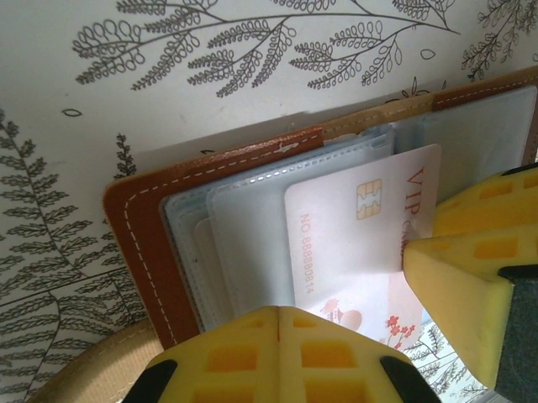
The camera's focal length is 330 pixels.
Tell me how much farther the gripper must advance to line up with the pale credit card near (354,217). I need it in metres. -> The pale credit card near (354,217) is 0.016 metres ahead.
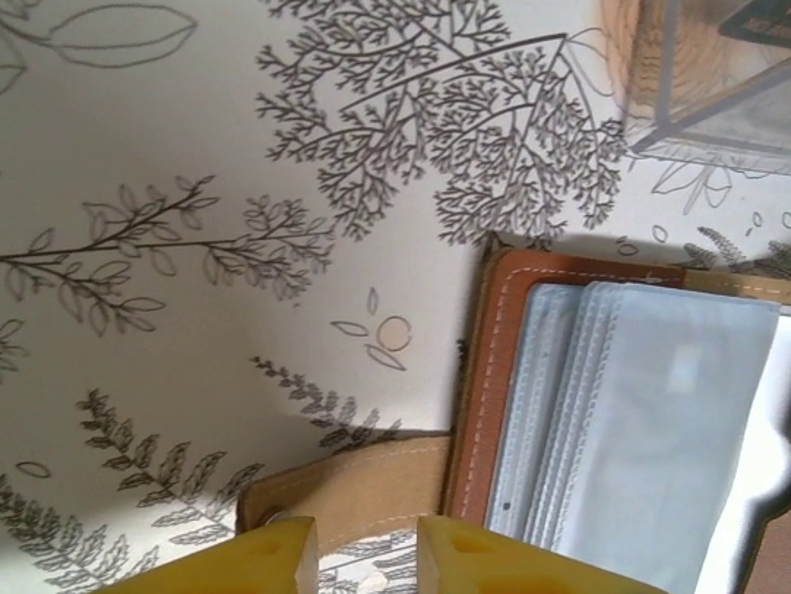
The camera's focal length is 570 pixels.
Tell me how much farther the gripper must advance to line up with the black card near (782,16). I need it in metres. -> The black card near (782,16) is 0.082 metres ahead.
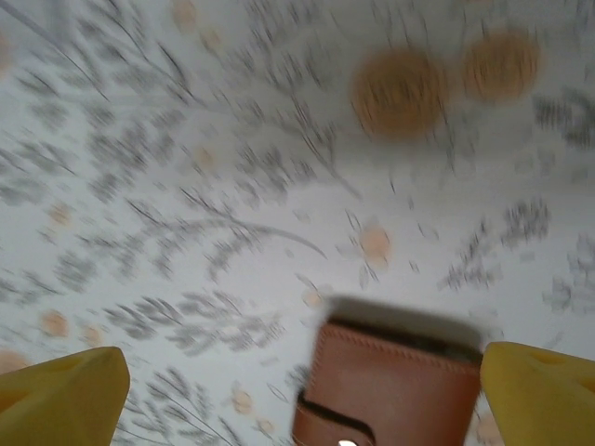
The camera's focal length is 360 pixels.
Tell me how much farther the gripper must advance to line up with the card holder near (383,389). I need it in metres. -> The card holder near (383,389) is 0.044 metres ahead.
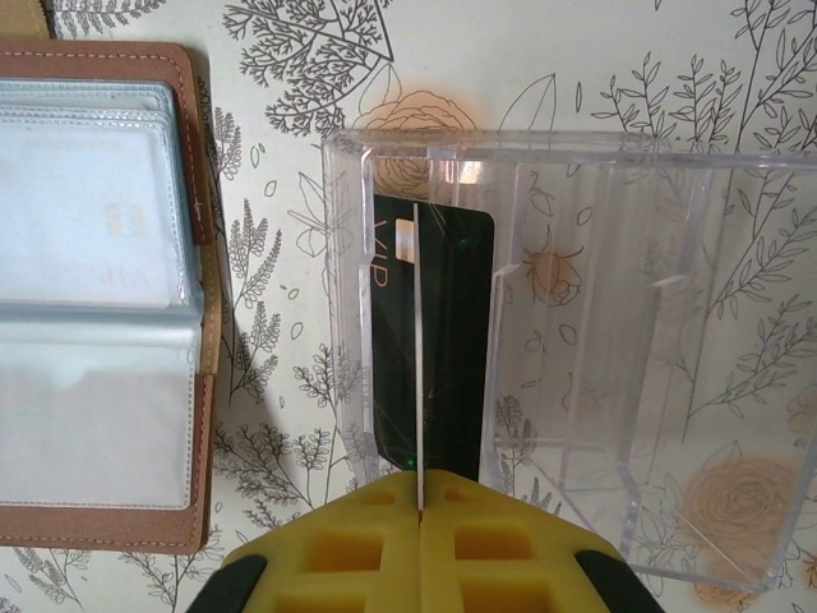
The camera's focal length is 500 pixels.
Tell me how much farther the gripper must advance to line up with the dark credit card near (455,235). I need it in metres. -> The dark credit card near (455,235) is 0.032 metres ahead.
